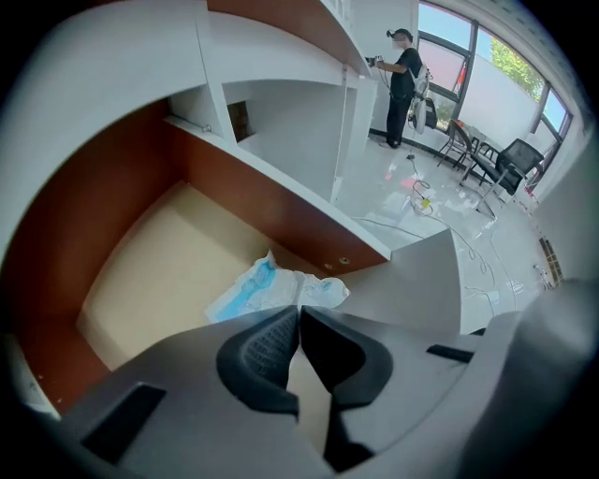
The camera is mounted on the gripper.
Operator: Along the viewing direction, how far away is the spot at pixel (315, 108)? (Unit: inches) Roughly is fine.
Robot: 17 inches.
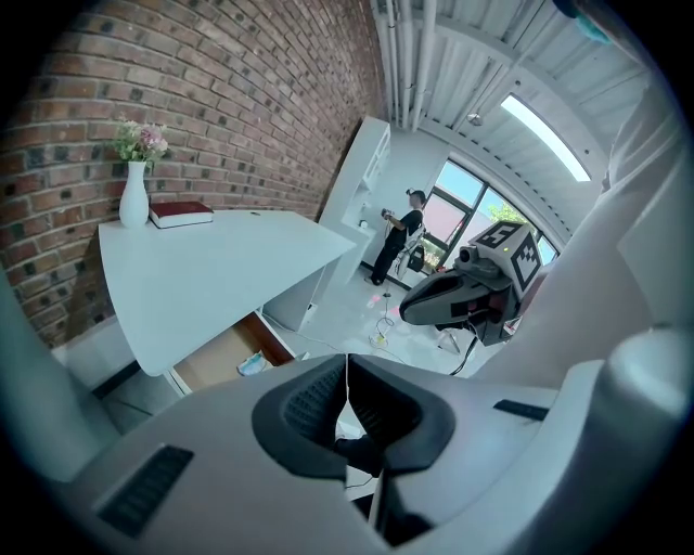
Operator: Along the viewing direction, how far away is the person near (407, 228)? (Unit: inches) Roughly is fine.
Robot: 96 inches.
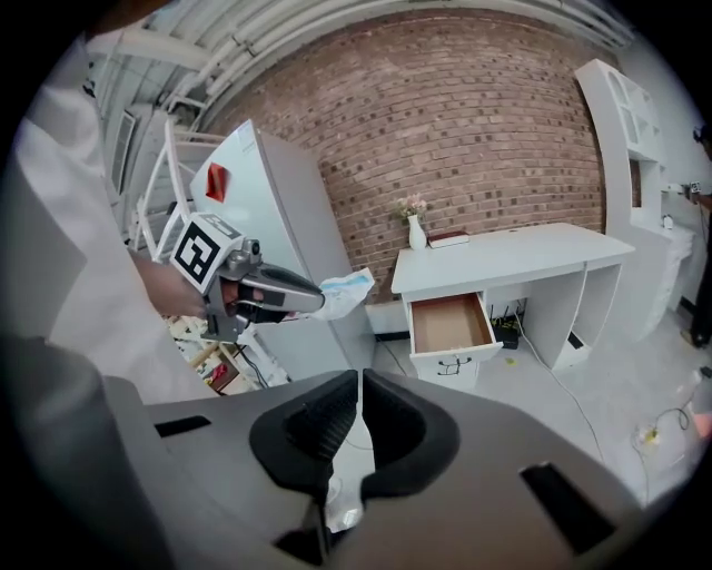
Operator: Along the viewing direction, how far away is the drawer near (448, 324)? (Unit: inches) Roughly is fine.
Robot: 28 inches.
